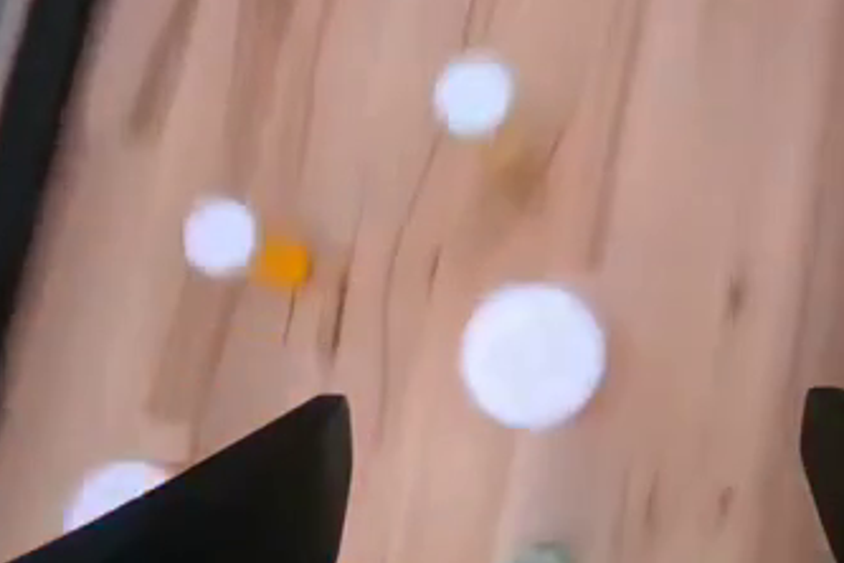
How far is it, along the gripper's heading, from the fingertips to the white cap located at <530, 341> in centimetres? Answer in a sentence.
The remaining forward travel before the fingers are even with the white cap located at <530, 341> is 13 cm.
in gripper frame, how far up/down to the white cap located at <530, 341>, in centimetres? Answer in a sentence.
In the gripper's frame, the vertical correction needed to align with the white cap located at <530, 341> is 5 cm down.
